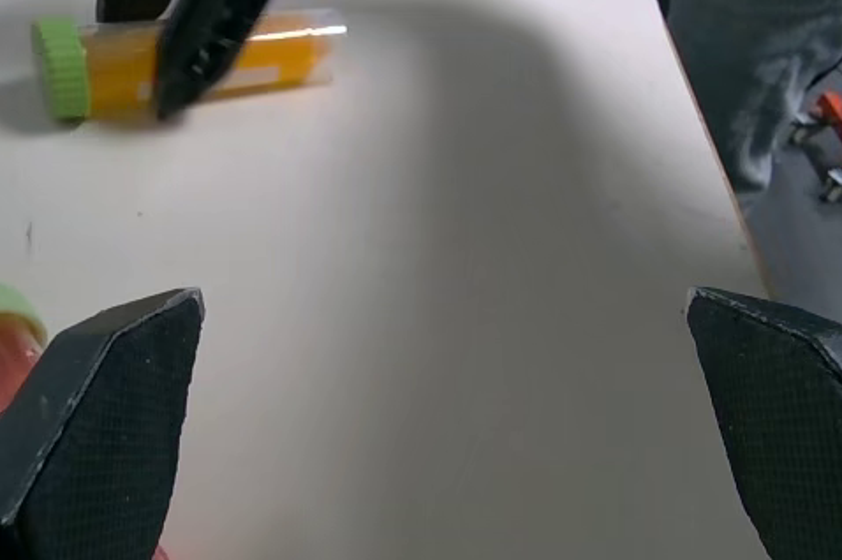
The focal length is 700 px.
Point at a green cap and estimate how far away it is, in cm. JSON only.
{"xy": [57, 43], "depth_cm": 22.8}
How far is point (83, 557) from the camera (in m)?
0.064
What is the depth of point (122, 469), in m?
0.072
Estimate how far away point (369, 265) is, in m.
0.217
